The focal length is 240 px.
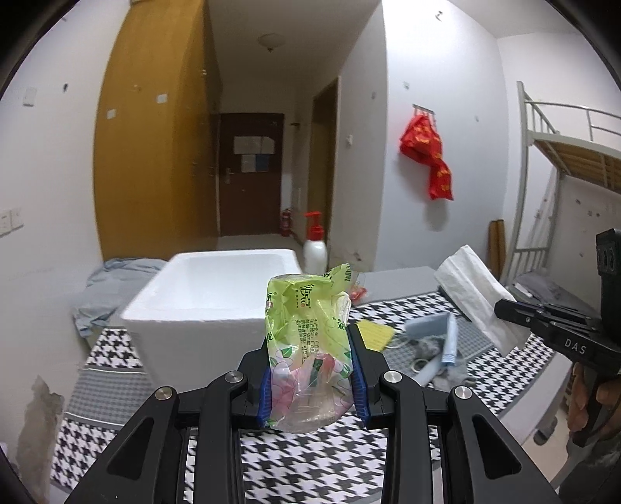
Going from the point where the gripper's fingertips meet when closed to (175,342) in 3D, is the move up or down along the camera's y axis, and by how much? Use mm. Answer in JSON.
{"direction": "down", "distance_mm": 26}

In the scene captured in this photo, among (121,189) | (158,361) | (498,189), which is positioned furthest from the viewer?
(498,189)

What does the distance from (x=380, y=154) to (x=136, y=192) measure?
1532mm

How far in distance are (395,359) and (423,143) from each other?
1.366 metres

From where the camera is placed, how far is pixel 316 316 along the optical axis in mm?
107

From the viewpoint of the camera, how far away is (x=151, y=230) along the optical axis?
1.187 metres

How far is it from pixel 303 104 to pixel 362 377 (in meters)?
3.634

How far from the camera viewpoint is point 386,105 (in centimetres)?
119.9

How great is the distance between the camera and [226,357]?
0.185 meters

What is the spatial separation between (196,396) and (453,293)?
23.1 centimetres

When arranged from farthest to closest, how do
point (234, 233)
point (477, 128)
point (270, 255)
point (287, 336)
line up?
1. point (234, 233)
2. point (477, 128)
3. point (270, 255)
4. point (287, 336)

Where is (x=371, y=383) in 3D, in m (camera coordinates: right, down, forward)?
(0.021, 0.040, 0.076)

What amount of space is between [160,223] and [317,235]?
1.204 metres

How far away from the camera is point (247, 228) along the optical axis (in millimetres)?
3855

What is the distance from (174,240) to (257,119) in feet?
9.647

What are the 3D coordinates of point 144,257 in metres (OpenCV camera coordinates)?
(-1.048, -0.079, 1.230)

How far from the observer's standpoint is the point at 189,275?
0.994ft

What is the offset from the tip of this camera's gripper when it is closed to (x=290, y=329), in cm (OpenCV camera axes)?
(-0.9, -0.9, -3.1)

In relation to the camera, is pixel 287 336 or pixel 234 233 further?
pixel 234 233

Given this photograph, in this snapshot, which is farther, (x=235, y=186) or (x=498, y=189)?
(x=235, y=186)

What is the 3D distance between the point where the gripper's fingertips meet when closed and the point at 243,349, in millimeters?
84

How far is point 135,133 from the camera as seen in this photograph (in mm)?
926

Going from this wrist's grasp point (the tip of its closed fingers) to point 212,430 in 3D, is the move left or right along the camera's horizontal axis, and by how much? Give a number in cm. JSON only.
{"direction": "left", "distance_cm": 2.8}

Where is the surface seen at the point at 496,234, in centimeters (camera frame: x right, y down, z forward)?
(182.9, -35.4, 184.4)

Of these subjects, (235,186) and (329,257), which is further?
(235,186)

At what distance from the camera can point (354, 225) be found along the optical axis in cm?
182.1

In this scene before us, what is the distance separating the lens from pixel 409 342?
1.293ft
